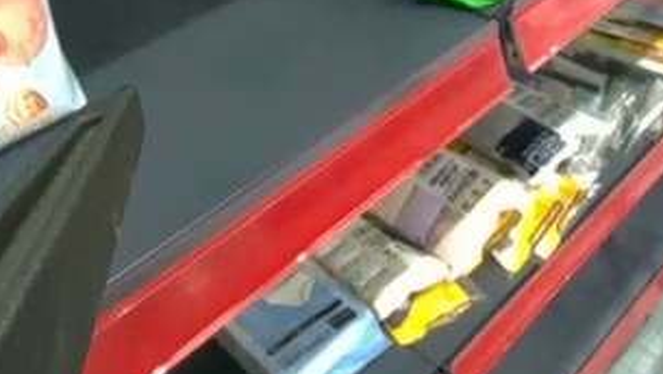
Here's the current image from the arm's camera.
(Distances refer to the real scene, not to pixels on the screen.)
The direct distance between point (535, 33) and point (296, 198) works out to 20 cm.
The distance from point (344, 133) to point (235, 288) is 9 cm.
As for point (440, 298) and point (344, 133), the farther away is point (440, 298).
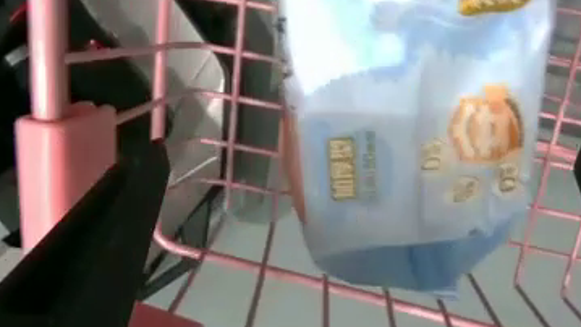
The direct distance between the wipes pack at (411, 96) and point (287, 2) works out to 4 cm.
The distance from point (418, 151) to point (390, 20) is 4 cm.
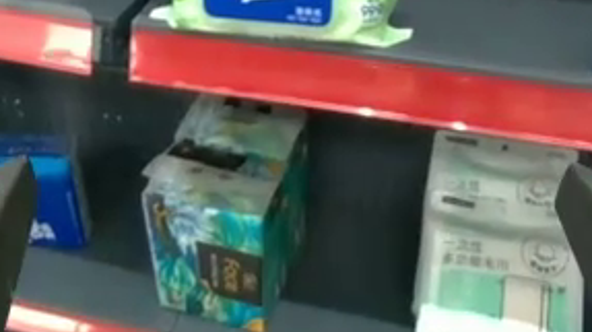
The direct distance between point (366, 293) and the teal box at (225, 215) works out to 25 cm.
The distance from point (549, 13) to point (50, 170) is 57 cm.
